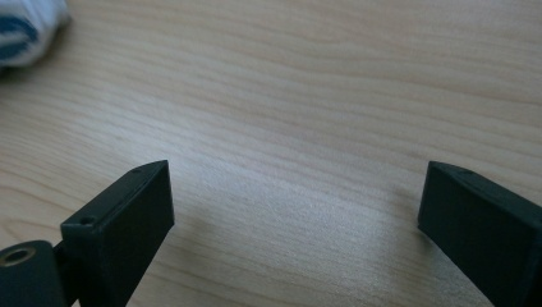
i need the depth for the spot at (x=79, y=120)
Answer in a sentence. Along the camera's viewing axis, the spot at (x=79, y=120) is 128 mm out.
Tell me the distance from the viewpoint to the spot at (x=61, y=209). Answer in a sentence. The camera sees the spot at (x=61, y=209) at a depth of 112 mm.
Let me know the depth of the spot at (x=506, y=157). Answer in a sentence. The camera is separated from the spot at (x=506, y=157) by 110 mm.
